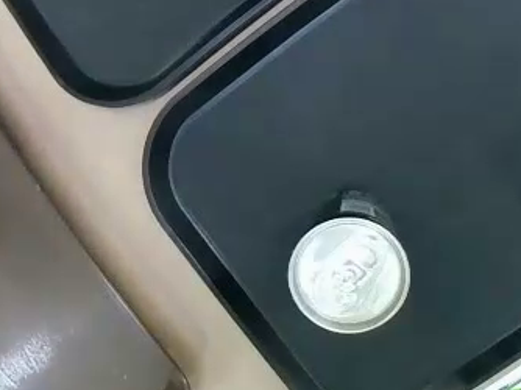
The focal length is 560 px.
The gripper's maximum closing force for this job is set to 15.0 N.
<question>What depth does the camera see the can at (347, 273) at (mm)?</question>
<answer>Roughly 252 millimetres.</answer>
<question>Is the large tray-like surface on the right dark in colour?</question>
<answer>Yes, it is a dark, nearly black surface.</answer>
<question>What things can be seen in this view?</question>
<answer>There is a can with a silver top, two dark tray-like surfaces with rounded corners, a beige surface beneath them, and a shiny grey-brown panel at the lower left.</answer>
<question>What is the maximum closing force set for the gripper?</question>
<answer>The maximum closing force is set to 15.0 N.</answer>
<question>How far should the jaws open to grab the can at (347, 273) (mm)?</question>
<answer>roughly 55 millimetres</answer>
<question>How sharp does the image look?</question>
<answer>The image is a little soft, with fine details somewhat smeared.</answer>
